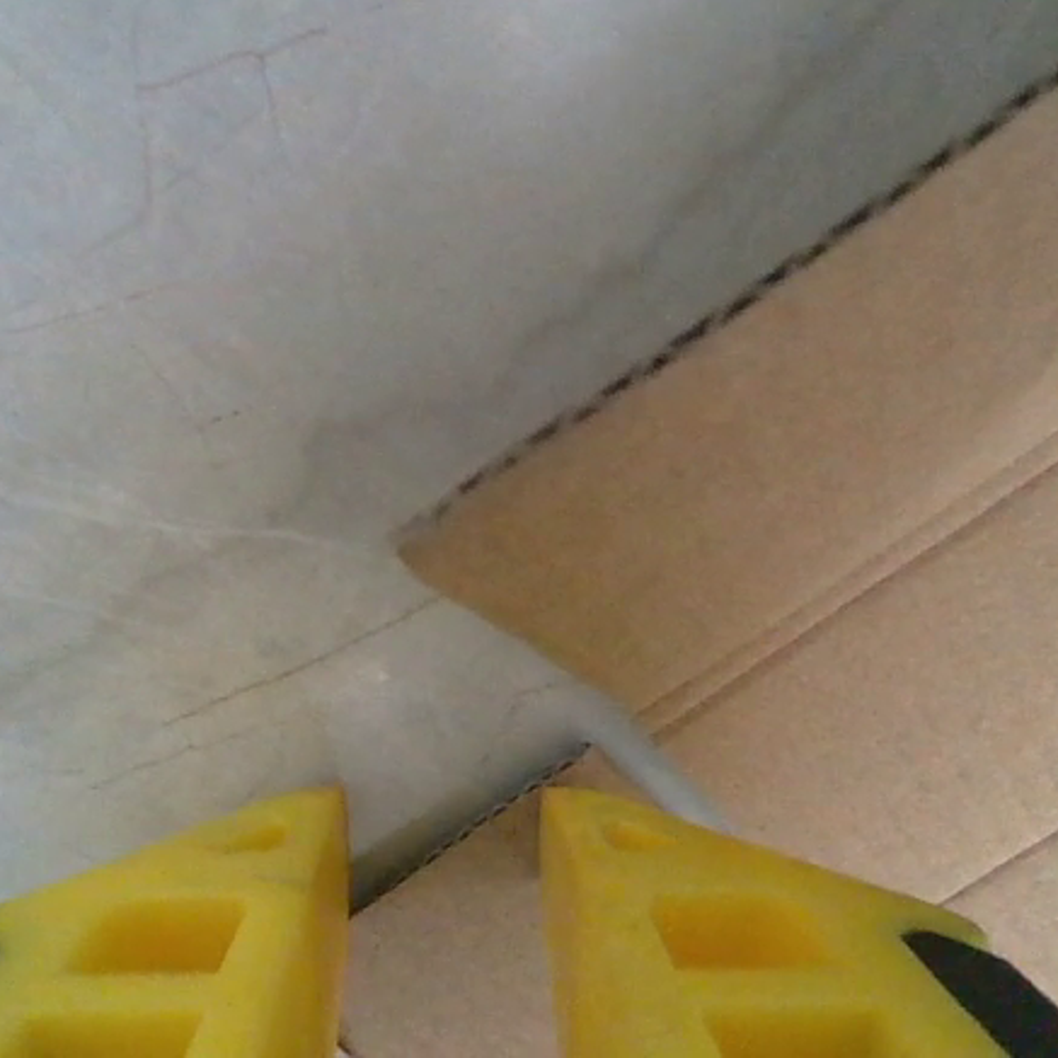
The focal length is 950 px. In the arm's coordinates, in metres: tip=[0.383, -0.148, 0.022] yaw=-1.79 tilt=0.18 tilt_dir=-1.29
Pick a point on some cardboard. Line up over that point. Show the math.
Cardboard: pixel (889, 550)
Where the gripper would land: (441, 826)
Gap right in the picture ≈ 0.042 m
Gap up in the picture ≈ 0.027 m
Picture right, in the arm's axes = (cos(yaw), sin(yaw)) = (cos(-1.79), sin(-1.79)) = (-0.217, -0.976)
Picture up, in the arm's axes = (-sin(yaw), cos(yaw)) = (0.976, -0.217)
Move = gap right × picture right + gap up × picture up = 0.042 × (-0.217, -0.976) + 0.027 × (0.976, -0.217) = (0.017, -0.047) m
Target = tip + move = (0.383, -0.148) + (0.017, -0.047) = (0.400, -0.195) m
Length of the move = √(0.017² + (-0.047)²) = 0.050 m
Lined up to begin with (within 0.02 m)? 0.050 ≥ 0.02, so no
